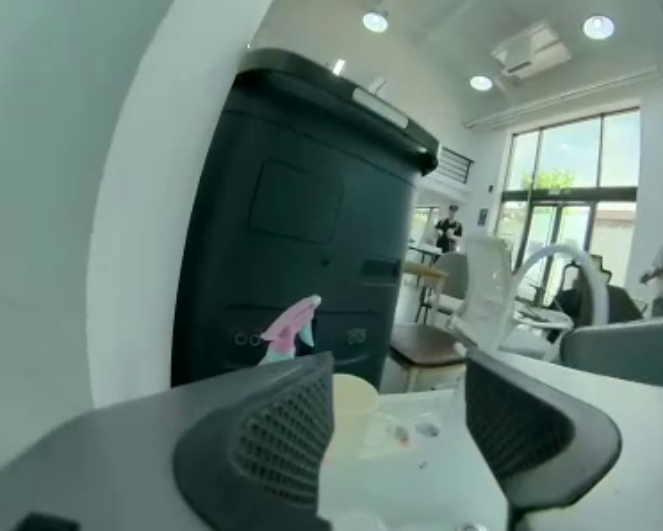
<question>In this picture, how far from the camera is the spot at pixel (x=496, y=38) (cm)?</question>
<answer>Roughly 372 centimeters</answer>
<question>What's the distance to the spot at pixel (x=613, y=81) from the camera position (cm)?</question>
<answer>Roughly 241 centimeters</answer>
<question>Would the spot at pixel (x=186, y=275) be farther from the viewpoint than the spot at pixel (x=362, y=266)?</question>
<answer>No</answer>
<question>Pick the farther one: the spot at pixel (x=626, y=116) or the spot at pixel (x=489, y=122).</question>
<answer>The spot at pixel (x=489, y=122)</answer>
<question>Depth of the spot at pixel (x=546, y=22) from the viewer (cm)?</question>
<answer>Roughly 264 centimeters</answer>
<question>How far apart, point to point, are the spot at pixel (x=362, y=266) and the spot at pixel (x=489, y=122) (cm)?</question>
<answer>Roughly 720 centimeters</answer>
